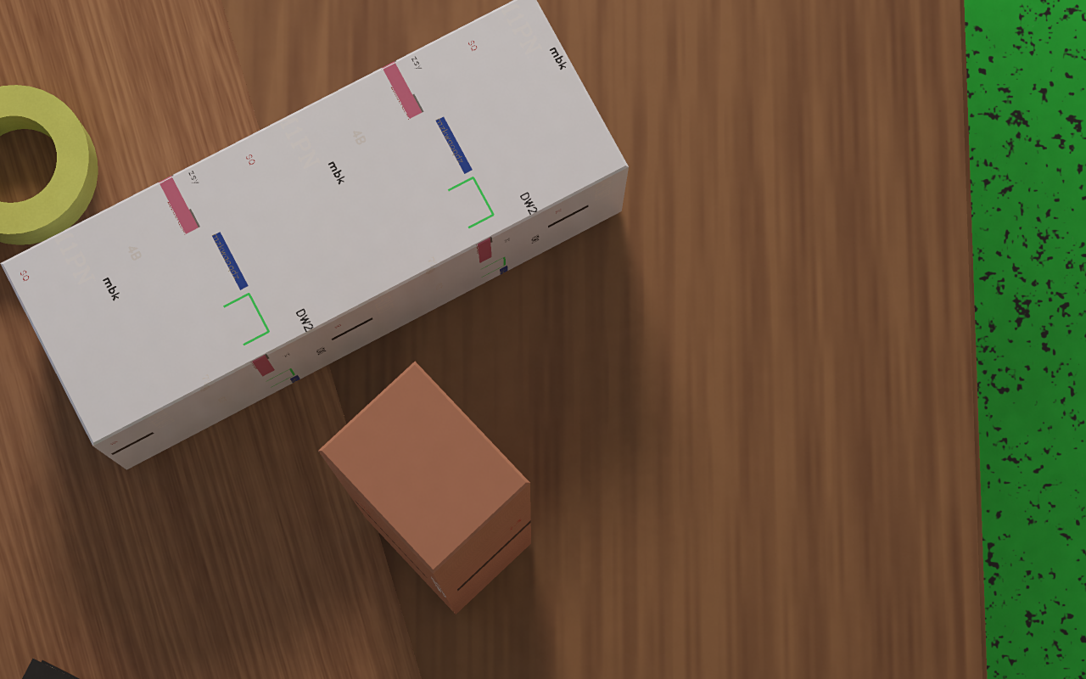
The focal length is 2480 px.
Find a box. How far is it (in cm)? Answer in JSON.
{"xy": [320, 233], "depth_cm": 83.1}
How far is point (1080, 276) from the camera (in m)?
1.673
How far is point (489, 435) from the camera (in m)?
0.891
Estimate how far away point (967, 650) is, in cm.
87.9
